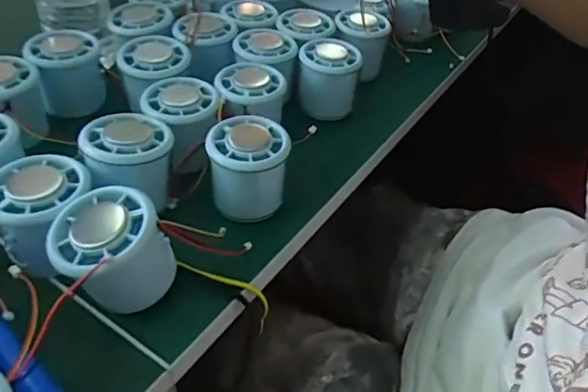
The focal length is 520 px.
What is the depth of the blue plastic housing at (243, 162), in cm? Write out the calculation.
Edge pixels: (247, 115), (247, 222)
True size ≈ 7.7 cm
Apparent size = 222 - 115 = 107 px
Depth = focal length * true size / apparent size = 520 * 7.7 / 107 = 37.4 cm
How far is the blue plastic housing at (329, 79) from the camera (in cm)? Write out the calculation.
Edge pixels: (329, 38), (329, 120)
True size ≈ 7.6 cm
Apparent size = 120 - 38 = 82 px
Depth = focal length * true size / apparent size = 520 * 7.6 / 82 = 48.2 cm
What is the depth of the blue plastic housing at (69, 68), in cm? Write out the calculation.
Edge pixels: (66, 29), (66, 118)
True size ≈ 7.6 cm
Apparent size = 118 - 29 = 89 px
Depth = focal length * true size / apparent size = 520 * 7.6 / 89 = 44.4 cm
